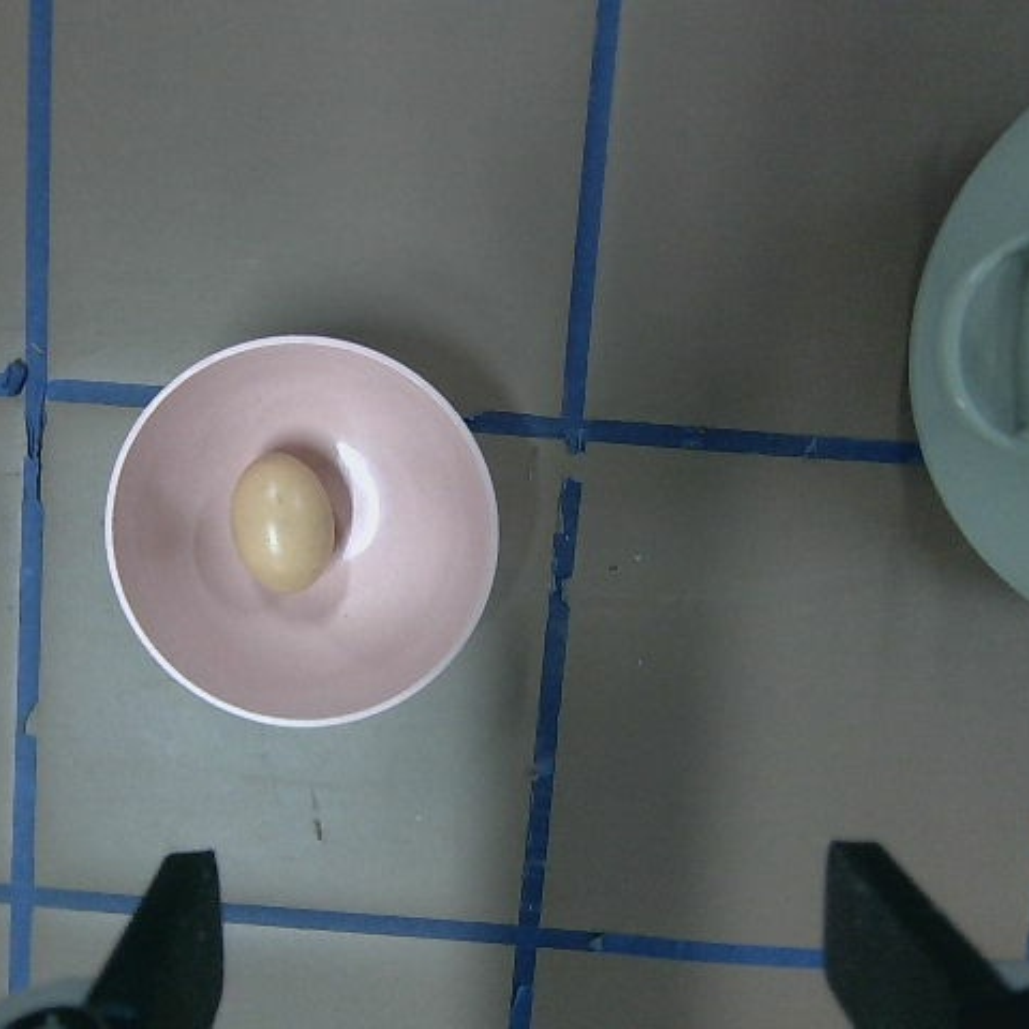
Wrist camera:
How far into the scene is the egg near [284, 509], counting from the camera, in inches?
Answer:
Around 15.8in.
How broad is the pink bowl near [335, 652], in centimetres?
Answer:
Around 14.8cm.
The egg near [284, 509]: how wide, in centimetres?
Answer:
Around 4.1cm.
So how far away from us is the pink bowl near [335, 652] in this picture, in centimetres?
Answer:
Around 42.4cm.
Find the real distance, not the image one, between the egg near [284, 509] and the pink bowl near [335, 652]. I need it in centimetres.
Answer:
Around 6.8cm.
